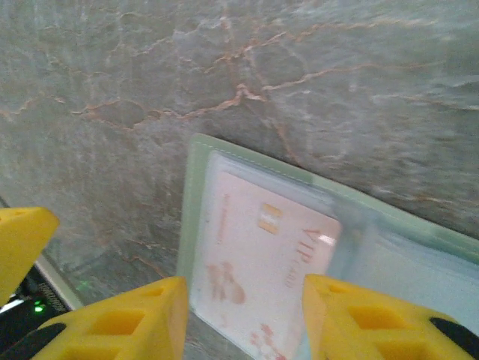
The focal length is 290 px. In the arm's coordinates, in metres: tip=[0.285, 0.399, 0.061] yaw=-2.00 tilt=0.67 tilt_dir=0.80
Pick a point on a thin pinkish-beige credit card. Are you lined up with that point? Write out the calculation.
Thin pinkish-beige credit card: pixel (265, 240)
Where the gripper would land, going straight down: (287, 252)
Offset right in the picture: about -0.010 m
Offset up in the picture: about 0.002 m
Picture right, in the arm's axes = (cos(yaw), sin(yaw)) = (cos(-2.00), sin(-2.00)) = (-0.416, -0.909)
Picture up, in the arm's axes = (-sin(yaw), cos(yaw)) = (0.909, -0.416)
Move = offset right * picture right + offset up * picture up = -0.010 * (-0.416, -0.909) + 0.002 * (0.909, -0.416) = (0.006, 0.008) m
New position = tip + move = (0.285, 0.399) + (0.006, 0.008) = (0.291, 0.407) m
Length of the move = sqrt(0.006^2 + 0.008^2) = 0.010 m
Lined up (within 0.02 m)? 0.010 < 0.02, so yes
